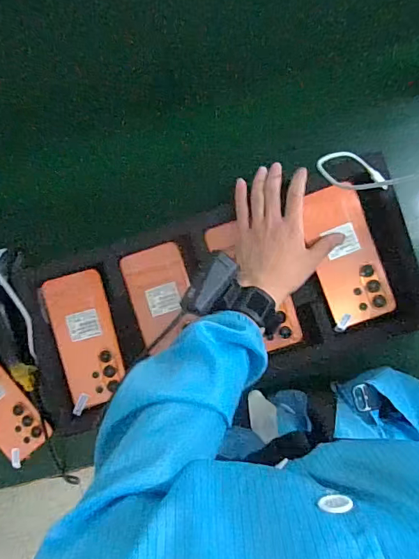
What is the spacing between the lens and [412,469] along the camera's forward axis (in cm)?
29.5

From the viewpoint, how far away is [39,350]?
56.0cm

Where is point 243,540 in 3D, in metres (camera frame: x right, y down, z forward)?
(0.021, 0.158, 0.265)

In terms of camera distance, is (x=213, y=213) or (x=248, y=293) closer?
(x=248, y=293)

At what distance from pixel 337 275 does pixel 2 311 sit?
42.5 centimetres

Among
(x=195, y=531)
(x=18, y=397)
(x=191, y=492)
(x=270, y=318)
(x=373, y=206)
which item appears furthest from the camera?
(x=18, y=397)

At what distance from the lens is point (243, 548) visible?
25.9 cm

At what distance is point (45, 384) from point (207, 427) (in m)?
0.32

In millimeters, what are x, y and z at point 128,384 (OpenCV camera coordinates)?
(-71, 93, 386)

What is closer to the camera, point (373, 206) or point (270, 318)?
point (270, 318)

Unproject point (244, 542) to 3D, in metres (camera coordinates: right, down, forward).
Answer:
(0.021, 0.158, 0.264)

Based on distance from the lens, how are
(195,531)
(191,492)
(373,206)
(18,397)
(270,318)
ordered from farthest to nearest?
(18,397) → (373,206) → (270,318) → (191,492) → (195,531)

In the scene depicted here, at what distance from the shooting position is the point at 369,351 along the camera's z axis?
1.757 feet

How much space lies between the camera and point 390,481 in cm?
29.3

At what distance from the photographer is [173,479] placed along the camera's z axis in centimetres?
29.7

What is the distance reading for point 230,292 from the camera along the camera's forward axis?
1.490ft

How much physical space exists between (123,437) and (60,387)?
0.27 m

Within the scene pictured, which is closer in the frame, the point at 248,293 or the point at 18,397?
the point at 248,293

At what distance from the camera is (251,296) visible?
455 millimetres

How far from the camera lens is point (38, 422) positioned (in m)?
0.60

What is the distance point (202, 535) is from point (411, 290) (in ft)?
1.28

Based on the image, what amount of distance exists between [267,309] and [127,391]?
0.16m

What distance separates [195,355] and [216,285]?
8.8 centimetres
